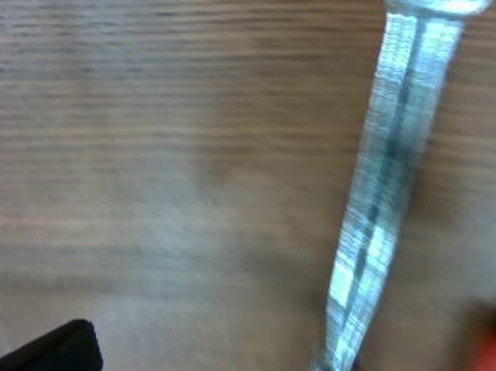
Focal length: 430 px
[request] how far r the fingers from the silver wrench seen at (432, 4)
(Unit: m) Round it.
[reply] That's about 0.08 m.
